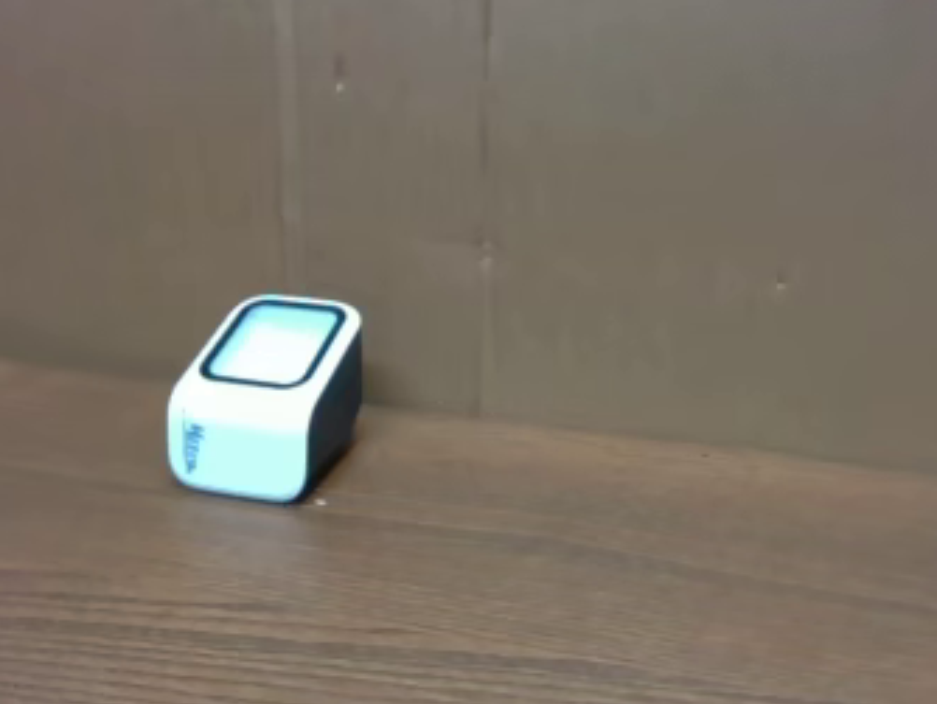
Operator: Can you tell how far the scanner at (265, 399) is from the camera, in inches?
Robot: 20.4 inches.
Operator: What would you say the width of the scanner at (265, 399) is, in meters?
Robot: 0.108 meters.
